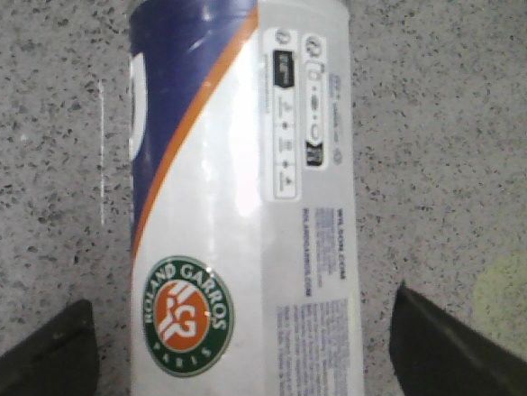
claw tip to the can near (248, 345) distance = 1.3 centimeters
